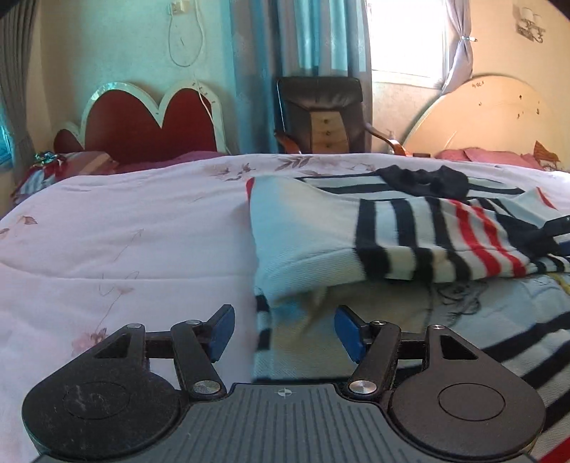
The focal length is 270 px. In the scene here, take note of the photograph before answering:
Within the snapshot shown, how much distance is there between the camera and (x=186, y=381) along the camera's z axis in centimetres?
6.4

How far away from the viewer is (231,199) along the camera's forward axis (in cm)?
32.1

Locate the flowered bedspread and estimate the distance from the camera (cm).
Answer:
(125, 232), 27.8 cm

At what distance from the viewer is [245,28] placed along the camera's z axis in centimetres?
103.8

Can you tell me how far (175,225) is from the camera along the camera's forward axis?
0.919 ft

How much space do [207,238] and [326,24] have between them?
143.1cm

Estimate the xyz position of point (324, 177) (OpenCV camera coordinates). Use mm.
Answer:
(50, -91, 334)

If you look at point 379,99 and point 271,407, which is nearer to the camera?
point 271,407

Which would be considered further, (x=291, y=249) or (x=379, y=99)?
(x=379, y=99)

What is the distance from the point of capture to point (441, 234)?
22.0cm

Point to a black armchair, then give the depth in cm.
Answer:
(321, 114), 118.2 cm

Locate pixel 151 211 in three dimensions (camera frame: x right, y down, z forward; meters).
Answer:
(-0.175, -0.047, 0.315)

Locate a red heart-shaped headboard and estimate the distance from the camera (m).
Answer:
(150, 125), 1.345 m

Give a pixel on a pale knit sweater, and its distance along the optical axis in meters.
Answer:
(303, 228), 0.197 meters

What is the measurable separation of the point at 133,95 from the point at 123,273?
5.208 feet

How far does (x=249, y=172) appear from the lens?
1.273 ft

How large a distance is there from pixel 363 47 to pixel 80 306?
156.9 cm

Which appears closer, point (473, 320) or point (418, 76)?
point (473, 320)

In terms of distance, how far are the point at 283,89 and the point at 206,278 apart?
1.192 m

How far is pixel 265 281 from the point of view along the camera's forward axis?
6.75 inches

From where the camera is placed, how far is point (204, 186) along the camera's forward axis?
0.358 meters
